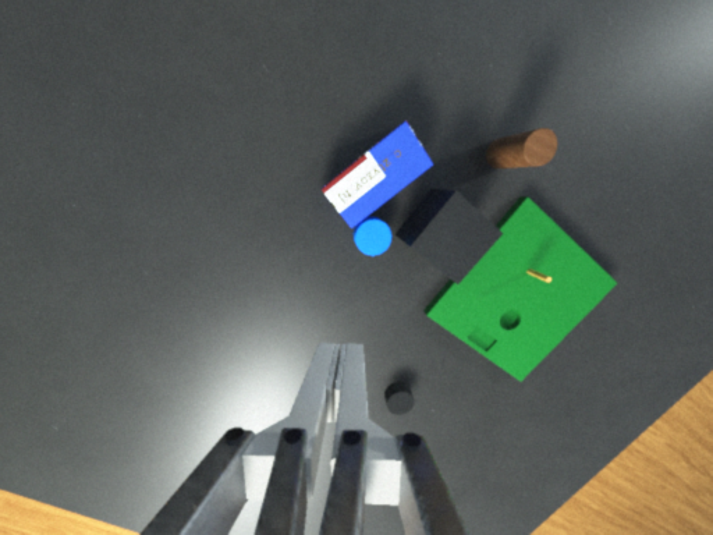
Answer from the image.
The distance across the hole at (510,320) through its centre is 2.5 centimetres.
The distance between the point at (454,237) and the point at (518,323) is 15.9 centimetres.
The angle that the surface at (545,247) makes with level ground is 0°.
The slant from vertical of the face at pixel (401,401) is 90°.
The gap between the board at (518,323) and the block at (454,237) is 2.3 centimetres.
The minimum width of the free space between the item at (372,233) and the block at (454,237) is 0.8 centimetres.
